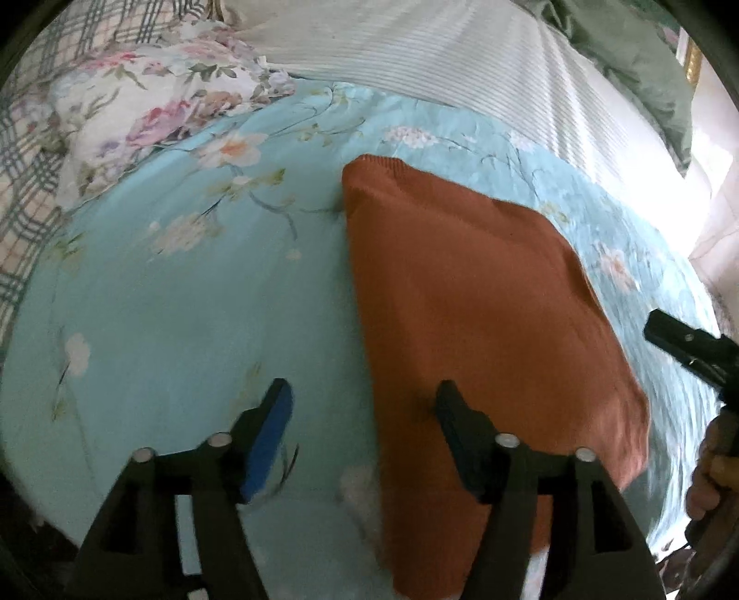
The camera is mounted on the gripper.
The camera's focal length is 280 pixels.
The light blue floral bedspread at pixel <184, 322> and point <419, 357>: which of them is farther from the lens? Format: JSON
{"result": "light blue floral bedspread at pixel <184, 322>"}
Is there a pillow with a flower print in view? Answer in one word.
Yes
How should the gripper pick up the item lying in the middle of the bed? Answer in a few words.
Pinch an edge and lift gently
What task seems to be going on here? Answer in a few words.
Folding a garment on a bed
